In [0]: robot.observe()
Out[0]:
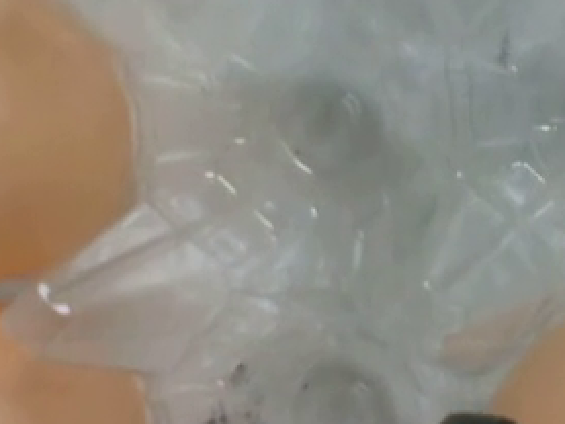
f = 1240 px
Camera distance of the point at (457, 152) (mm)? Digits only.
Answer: 211
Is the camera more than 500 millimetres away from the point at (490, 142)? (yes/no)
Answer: no
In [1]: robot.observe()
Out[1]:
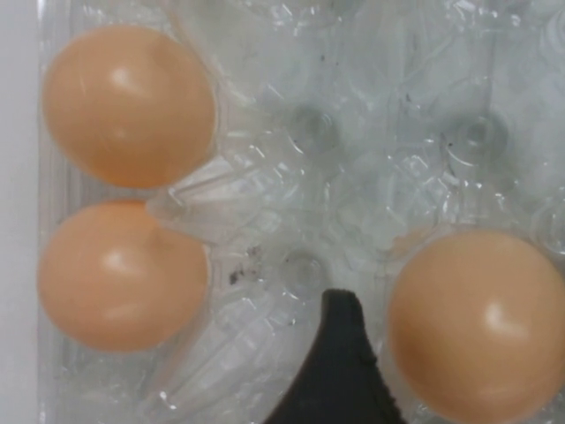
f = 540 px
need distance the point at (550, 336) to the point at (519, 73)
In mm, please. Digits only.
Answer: 81
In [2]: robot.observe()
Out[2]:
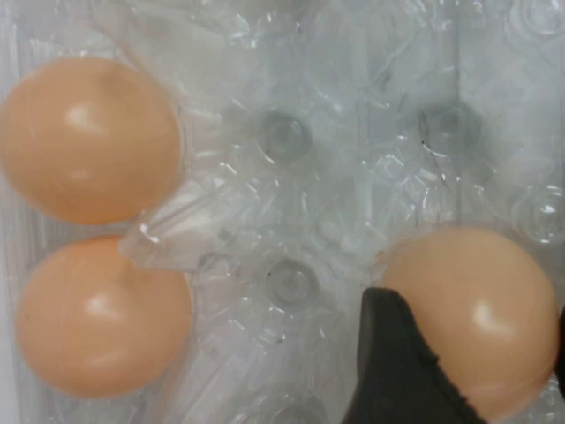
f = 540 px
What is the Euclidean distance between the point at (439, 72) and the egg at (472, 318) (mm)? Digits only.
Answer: 76
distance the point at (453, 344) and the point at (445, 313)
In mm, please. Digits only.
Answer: 7
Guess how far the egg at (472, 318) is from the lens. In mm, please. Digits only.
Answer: 116
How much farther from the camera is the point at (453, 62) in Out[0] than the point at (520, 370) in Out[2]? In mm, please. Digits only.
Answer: 96
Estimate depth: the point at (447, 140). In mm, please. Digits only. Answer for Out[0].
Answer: 212
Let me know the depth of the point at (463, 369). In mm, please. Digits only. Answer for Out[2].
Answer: 115
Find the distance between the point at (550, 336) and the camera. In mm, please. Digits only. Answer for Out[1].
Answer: 123
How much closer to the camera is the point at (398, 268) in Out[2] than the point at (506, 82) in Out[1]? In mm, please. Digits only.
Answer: 33
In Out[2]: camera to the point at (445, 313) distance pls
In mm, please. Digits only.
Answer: 118
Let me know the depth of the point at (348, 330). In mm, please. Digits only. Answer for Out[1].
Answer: 92
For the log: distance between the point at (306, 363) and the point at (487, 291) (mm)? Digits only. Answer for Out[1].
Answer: 61
